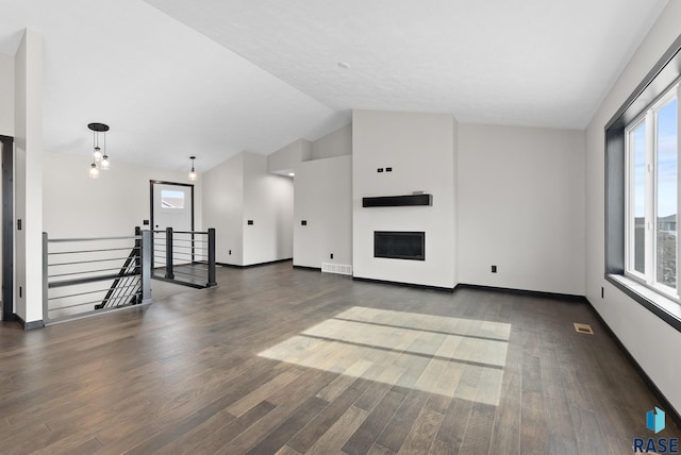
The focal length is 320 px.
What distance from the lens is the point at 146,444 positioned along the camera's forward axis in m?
1.65

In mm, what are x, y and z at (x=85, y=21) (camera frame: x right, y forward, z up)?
(-2676, 3359, 2162)

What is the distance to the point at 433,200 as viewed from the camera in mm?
5363

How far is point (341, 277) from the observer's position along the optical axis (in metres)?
6.51

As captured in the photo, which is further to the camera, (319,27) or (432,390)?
(319,27)

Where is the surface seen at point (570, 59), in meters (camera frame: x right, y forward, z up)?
(2.04, 2.84, 1.49)

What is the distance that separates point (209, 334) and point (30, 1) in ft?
11.9

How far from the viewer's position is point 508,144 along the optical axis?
16.8ft

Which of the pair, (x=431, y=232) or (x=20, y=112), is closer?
(x=20, y=112)

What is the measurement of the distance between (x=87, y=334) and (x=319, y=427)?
2838 millimetres

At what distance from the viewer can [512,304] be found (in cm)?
450

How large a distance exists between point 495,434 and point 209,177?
8.25m

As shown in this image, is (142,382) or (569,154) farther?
(569,154)

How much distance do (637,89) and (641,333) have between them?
73.8 inches

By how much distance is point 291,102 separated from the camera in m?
5.87

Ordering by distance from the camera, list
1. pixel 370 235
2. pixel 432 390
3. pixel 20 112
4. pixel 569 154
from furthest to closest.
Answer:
1. pixel 370 235
2. pixel 569 154
3. pixel 20 112
4. pixel 432 390

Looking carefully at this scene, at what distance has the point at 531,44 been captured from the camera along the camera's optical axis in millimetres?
2742

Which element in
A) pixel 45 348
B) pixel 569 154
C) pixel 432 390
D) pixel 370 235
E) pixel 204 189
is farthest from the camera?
pixel 204 189

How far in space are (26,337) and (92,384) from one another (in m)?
1.61

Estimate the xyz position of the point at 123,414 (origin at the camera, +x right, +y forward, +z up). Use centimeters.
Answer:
(-130, 192, -112)

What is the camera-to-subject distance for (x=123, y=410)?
1.95 metres

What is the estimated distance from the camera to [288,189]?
9.03 m

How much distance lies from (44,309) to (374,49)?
15.0 ft
